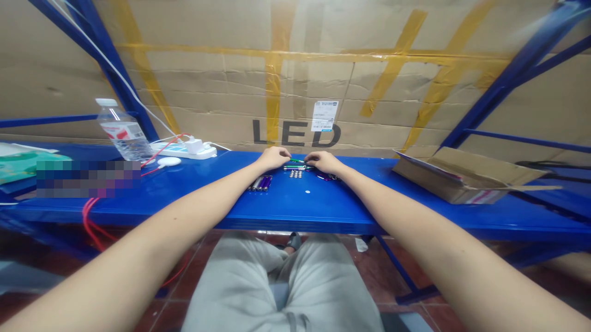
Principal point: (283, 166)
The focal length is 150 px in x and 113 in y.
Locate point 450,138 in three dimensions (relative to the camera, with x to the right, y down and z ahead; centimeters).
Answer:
(62.5, -13.9, 54.6)

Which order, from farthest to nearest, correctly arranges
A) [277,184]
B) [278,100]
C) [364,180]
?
[278,100] → [277,184] → [364,180]

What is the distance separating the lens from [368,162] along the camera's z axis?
581mm

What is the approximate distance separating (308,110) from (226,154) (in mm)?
378

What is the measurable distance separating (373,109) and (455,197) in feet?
1.268

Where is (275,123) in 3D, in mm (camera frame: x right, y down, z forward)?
(-31, -210, 531)

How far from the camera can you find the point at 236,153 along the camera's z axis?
0.612 meters

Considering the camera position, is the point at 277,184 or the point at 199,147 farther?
the point at 199,147

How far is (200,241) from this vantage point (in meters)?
1.024

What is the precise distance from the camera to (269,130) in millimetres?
552

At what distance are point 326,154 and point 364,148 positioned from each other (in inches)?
10.64

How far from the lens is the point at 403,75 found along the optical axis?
16.27 inches

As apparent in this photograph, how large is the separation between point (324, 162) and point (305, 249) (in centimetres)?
43.7

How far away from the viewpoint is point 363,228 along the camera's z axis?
489 mm

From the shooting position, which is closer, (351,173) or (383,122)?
(351,173)

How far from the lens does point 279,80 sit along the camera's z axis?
0.435 m

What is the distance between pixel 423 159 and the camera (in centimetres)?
48.6

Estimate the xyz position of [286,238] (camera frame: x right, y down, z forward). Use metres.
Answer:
(0.021, 0.674, 1.023)

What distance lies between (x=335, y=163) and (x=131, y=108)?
680 millimetres

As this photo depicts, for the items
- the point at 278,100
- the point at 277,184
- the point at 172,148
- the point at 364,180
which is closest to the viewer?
the point at 364,180

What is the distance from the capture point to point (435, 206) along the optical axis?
326 millimetres

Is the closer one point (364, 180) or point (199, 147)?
point (364, 180)

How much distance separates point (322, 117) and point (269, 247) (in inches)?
29.88
